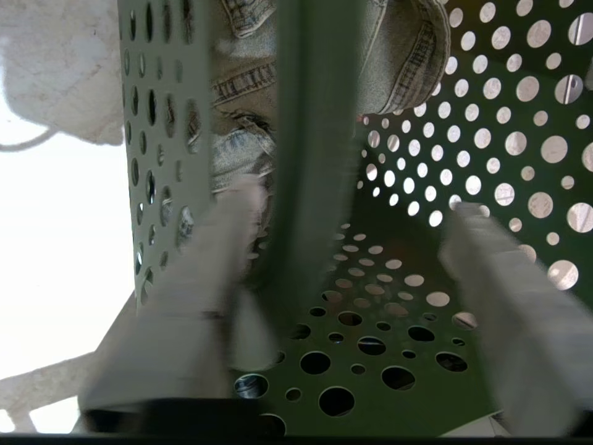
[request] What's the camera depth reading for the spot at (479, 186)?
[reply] 28.5 centimetres.
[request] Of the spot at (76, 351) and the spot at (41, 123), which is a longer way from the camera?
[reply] The spot at (76, 351).
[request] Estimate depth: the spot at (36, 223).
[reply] 44.0 centimetres.
